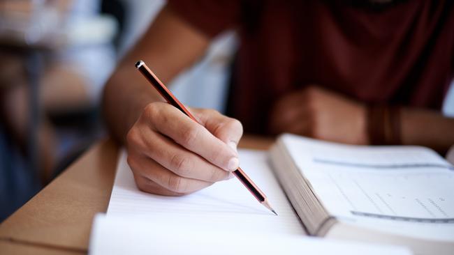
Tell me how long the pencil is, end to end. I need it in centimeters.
Approximately 16.3 cm
